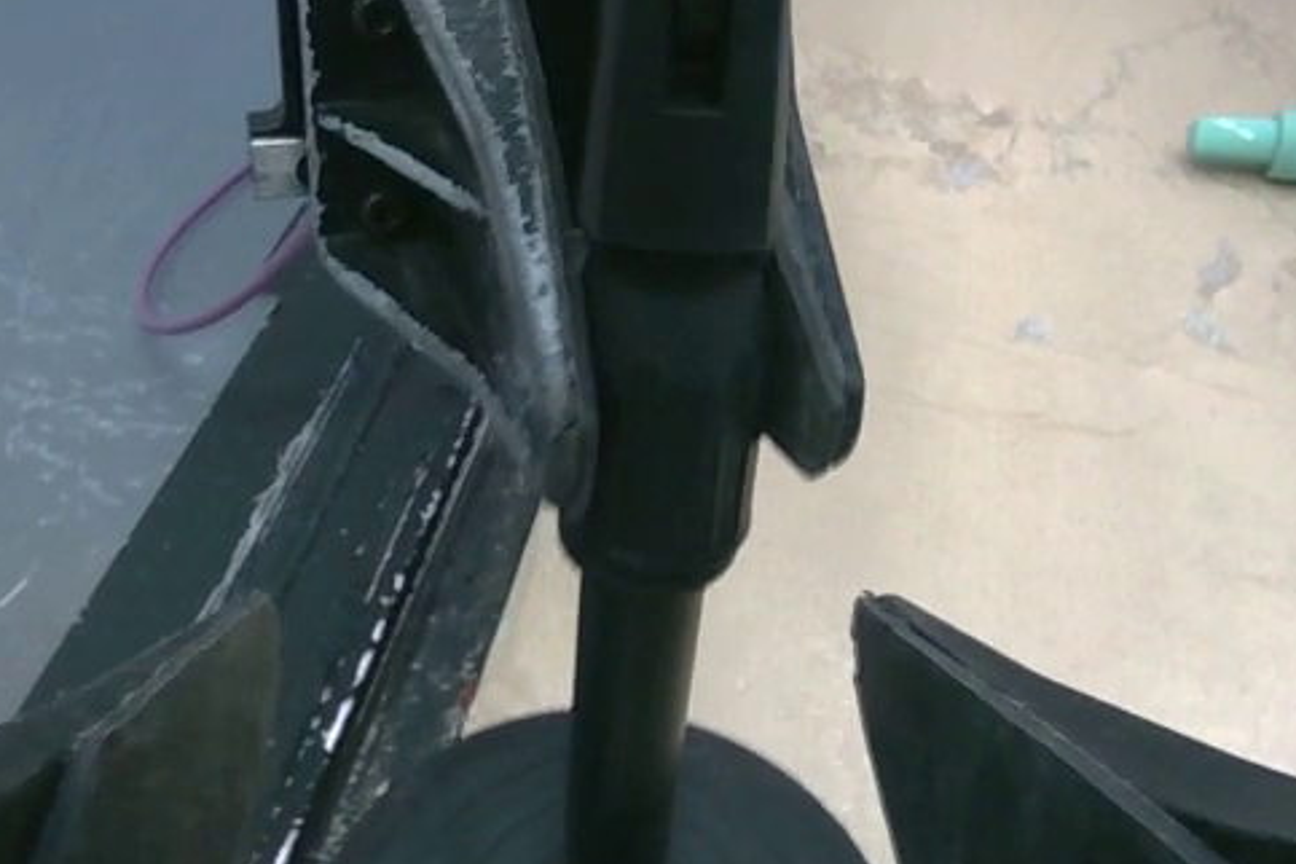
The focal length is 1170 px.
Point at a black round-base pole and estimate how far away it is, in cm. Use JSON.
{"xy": [637, 623], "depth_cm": 13.7}
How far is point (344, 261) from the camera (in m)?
0.182
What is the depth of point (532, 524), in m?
0.445
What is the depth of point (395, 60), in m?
0.172
